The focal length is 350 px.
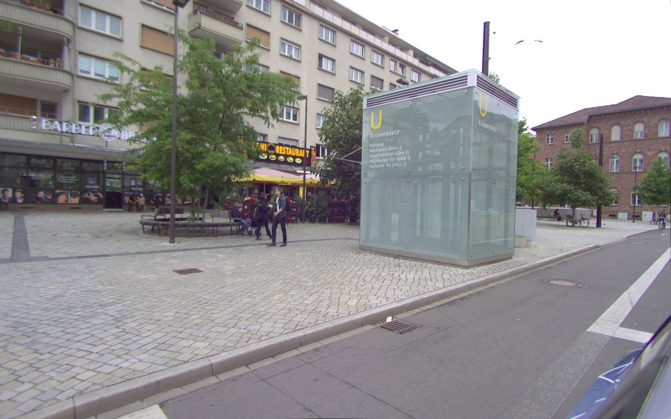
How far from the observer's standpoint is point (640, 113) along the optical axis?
173ft

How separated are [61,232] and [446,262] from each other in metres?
12.2

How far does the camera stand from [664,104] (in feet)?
166

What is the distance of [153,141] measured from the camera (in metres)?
10.6

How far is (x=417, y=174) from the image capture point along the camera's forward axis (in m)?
8.86

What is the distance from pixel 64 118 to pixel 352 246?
19.2 metres

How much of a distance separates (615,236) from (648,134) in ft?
158

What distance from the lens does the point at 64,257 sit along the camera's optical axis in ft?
25.9

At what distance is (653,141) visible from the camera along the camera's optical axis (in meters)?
51.6

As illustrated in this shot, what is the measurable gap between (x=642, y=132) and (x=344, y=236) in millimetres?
61899

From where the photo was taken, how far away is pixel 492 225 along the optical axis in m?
8.63

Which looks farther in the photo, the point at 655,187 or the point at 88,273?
the point at 655,187

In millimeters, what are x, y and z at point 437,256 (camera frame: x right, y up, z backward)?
(2585, -1184, -8437)

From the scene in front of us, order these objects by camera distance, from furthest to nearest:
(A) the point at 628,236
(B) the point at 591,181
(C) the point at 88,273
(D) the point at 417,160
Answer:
(B) the point at 591,181 > (A) the point at 628,236 > (D) the point at 417,160 > (C) the point at 88,273

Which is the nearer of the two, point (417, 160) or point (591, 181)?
point (417, 160)

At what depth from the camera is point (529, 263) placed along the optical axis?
891cm

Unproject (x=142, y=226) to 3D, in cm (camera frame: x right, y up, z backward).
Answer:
(-674, -71, -1241)

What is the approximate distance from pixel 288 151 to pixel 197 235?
16.6 metres

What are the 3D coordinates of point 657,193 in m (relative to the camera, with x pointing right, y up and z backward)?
(37.73, 1.29, -40.08)

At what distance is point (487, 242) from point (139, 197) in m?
21.9

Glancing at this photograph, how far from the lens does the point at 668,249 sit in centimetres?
1354

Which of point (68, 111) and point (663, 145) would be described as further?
point (663, 145)

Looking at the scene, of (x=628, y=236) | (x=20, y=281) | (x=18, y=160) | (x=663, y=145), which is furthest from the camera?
(x=663, y=145)
